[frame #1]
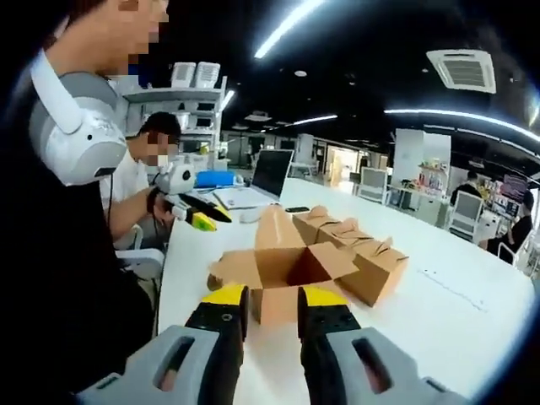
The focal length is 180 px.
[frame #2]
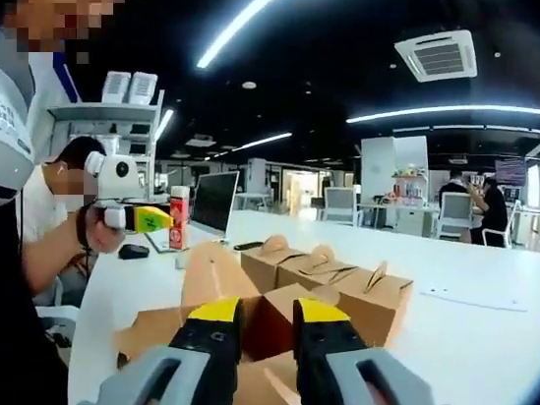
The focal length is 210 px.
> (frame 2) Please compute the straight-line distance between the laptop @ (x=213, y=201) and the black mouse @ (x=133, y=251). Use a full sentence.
The distance separating the laptop @ (x=213, y=201) and the black mouse @ (x=133, y=251) is roughly 396 mm.
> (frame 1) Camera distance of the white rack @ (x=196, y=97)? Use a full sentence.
The depth of the white rack @ (x=196, y=97) is 1979 mm.
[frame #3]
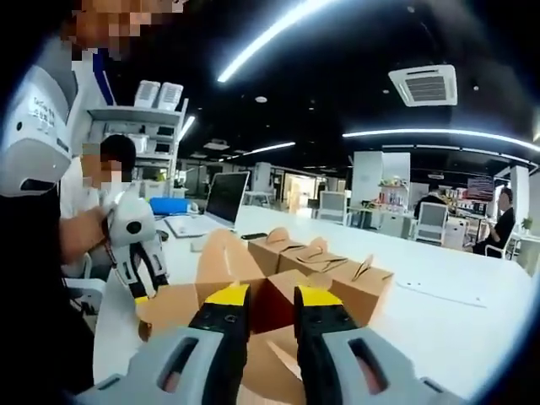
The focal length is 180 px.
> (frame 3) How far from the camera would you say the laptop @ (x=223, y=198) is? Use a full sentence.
The laptop @ (x=223, y=198) appears at a camera distance of 834 mm.
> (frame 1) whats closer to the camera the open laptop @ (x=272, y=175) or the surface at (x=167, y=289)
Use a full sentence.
When the open laptop @ (x=272, y=175) and the surface at (x=167, y=289) are compared by distance to the camera, the closer is the surface at (x=167, y=289).
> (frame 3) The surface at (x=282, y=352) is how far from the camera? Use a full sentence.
The surface at (x=282, y=352) lies at roughly 96 mm from the camera.
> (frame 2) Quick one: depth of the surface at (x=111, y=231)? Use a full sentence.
The surface at (x=111, y=231) has a depth from the camera of 217 mm.
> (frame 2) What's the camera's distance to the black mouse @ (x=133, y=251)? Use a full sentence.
By my estimate, the black mouse @ (x=133, y=251) is 485 mm from the camera.
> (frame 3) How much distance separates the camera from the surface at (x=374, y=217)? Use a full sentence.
The z-distance from the camera to the surface at (x=374, y=217) is 4245 mm.
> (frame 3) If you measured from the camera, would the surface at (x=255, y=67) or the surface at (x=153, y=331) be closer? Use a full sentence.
Between the surface at (x=255, y=67) and the surface at (x=153, y=331), the one that comes first in depth is the surface at (x=153, y=331).
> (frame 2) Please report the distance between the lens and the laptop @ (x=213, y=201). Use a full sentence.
The laptop @ (x=213, y=201) has a depth from the camera of 819 mm.
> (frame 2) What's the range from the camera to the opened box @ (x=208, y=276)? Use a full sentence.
Looking through the camera, the opened box @ (x=208, y=276) is about 227 mm away.
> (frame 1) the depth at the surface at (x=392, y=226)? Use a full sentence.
The depth of the surface at (x=392, y=226) is 657 mm.
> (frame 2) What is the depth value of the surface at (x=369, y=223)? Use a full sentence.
The estimated depth of the surface at (x=369, y=223) from the camera is 4131 mm.
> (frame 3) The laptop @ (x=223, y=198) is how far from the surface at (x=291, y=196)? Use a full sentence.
The 3D distance between the surface at (x=291, y=196) and the laptop @ (x=223, y=198) comes to 4438 mm.
